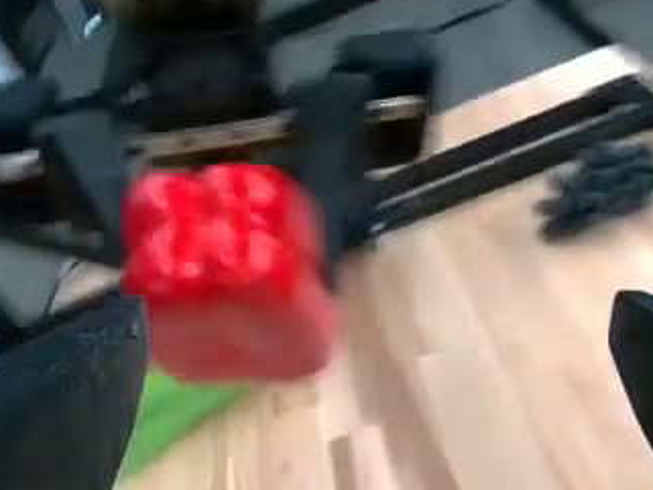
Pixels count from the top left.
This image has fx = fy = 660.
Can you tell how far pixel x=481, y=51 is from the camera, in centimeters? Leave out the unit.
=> 280.5
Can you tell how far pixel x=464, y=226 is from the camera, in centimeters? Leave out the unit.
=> 67.7
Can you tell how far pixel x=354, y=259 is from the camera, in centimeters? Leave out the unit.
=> 70.0
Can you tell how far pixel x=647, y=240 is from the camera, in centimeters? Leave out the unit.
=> 57.8
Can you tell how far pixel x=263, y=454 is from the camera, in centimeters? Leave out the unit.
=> 55.6
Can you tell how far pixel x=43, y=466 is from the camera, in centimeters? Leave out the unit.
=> 7.6
